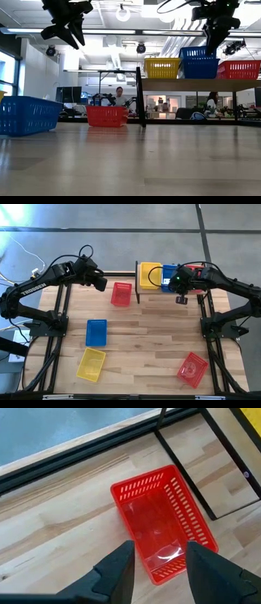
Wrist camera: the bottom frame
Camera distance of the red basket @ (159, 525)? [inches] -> 14.6 in
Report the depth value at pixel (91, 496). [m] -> 0.369 m
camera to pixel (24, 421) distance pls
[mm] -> 1336 mm
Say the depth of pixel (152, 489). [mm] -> 383 mm
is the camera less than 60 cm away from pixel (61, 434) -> No
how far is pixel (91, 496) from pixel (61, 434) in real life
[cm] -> 112.5 cm
